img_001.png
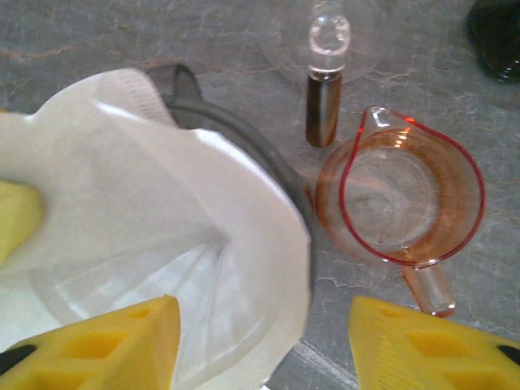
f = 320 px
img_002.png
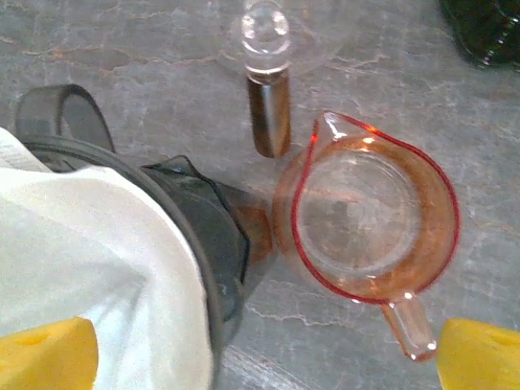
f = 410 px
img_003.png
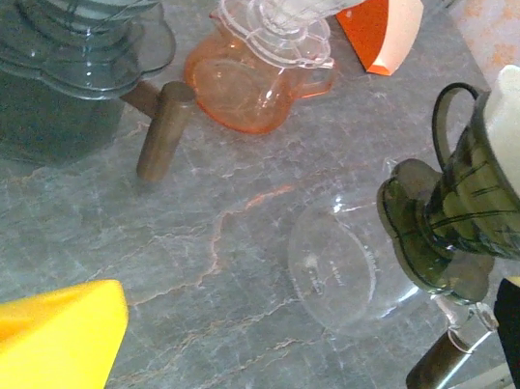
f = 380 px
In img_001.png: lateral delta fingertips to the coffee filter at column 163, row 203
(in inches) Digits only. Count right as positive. -1.4
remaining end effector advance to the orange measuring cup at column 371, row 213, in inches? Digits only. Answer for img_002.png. 6.5
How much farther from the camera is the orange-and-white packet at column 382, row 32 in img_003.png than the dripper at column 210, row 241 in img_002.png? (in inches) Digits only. 11.9
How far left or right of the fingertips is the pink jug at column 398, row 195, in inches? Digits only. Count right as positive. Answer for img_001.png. 4.2
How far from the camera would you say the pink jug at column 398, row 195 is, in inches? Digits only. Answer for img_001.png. 10.0
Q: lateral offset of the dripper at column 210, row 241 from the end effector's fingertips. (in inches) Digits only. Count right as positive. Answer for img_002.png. -0.9
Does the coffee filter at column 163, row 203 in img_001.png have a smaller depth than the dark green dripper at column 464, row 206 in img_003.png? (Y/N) Y
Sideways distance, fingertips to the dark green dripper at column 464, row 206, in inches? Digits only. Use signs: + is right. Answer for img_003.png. 3.0
